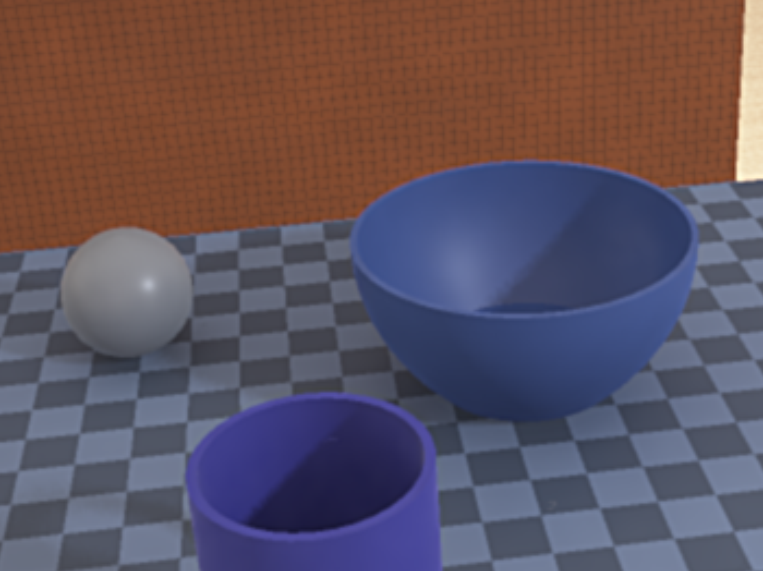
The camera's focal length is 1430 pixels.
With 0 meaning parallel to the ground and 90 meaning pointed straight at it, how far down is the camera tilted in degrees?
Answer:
29
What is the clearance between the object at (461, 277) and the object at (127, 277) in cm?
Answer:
8
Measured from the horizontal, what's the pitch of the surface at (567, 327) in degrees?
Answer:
87
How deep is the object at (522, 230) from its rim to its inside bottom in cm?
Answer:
6
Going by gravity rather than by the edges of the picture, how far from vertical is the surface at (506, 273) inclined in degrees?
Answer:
35
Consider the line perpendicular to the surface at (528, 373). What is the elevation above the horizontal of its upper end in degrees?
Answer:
19
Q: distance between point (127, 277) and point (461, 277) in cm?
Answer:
15
